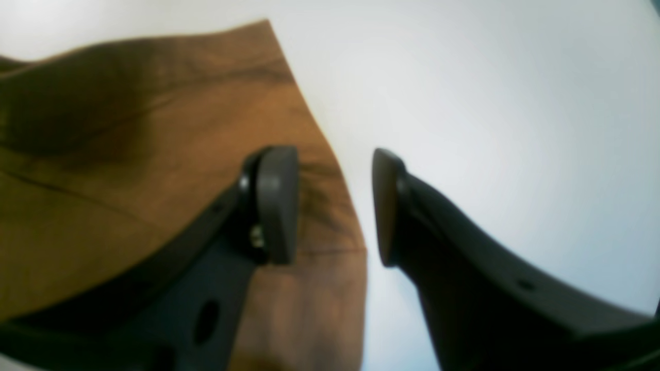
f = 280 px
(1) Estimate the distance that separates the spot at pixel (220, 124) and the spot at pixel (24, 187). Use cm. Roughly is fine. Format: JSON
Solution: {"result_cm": 10}
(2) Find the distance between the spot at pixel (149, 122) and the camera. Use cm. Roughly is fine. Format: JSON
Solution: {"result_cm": 16}
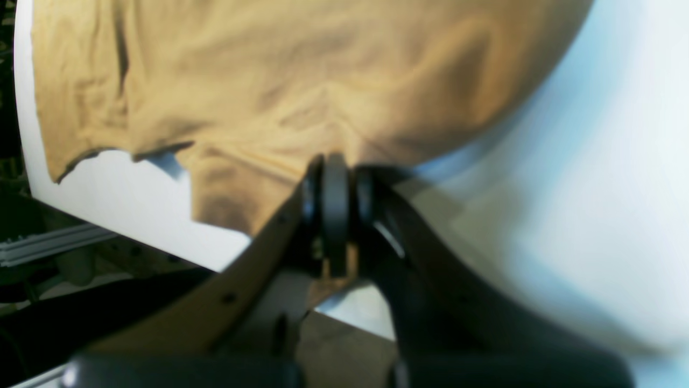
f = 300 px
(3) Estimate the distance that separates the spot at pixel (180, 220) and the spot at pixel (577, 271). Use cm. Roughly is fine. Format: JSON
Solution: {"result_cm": 26}
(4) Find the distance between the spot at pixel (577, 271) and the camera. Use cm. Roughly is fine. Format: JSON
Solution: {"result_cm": 10}
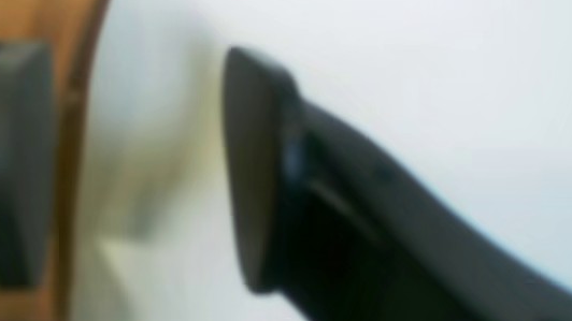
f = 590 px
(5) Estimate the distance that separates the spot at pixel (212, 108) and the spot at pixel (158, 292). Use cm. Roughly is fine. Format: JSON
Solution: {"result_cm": 7}
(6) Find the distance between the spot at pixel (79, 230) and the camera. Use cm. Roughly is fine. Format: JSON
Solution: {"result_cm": 20}
